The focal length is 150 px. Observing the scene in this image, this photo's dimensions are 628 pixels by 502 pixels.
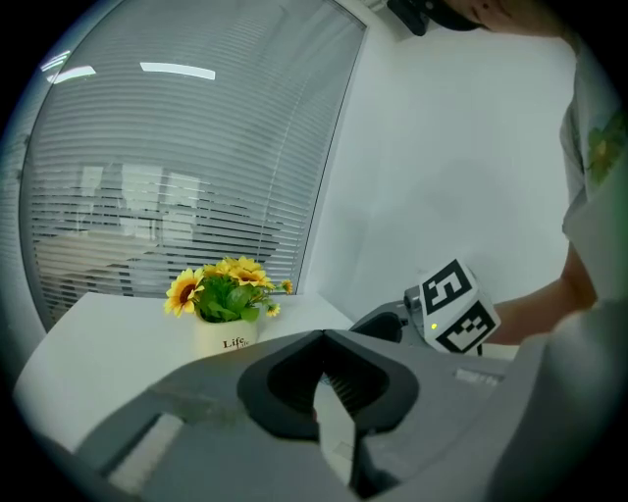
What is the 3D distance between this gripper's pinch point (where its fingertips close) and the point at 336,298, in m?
0.586

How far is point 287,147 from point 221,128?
7.85 inches

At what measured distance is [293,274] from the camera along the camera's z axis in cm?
52.8

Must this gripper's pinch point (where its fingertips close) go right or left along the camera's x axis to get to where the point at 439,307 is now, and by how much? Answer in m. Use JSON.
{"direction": "right", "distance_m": 0.109}

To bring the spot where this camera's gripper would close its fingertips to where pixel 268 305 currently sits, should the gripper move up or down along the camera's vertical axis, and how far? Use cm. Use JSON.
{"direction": "down", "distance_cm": 6.4}

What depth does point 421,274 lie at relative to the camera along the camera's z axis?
46.4cm

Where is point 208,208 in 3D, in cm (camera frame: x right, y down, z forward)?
(-29.0, -11.8, 34.2)

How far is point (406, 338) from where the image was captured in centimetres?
14.5

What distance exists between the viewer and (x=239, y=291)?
230 mm

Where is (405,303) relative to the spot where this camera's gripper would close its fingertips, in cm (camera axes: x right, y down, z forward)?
(10.9, 1.4, 5.9)

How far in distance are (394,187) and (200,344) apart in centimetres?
76.7

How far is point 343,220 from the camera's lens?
0.560 meters

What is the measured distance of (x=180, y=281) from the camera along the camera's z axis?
191 mm

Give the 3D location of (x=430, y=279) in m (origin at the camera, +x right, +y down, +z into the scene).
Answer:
(0.135, 0.033, 0.147)

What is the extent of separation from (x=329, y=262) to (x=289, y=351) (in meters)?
0.513

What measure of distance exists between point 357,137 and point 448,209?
42.7 centimetres

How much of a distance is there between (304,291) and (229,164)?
0.490 m

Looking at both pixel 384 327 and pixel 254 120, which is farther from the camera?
pixel 254 120

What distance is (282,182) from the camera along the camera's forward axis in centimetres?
43.0

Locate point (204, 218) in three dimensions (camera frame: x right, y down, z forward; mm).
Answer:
(-302, -92, 343)

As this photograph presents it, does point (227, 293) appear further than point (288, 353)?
Yes

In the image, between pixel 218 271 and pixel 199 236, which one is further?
pixel 199 236

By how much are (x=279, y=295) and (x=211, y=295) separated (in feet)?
0.981

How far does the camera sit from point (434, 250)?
433mm

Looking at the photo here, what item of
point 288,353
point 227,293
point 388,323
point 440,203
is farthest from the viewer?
point 440,203

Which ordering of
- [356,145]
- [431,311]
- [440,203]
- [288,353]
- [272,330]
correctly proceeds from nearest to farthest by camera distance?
[288,353]
[431,311]
[272,330]
[440,203]
[356,145]

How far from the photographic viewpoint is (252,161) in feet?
1.203
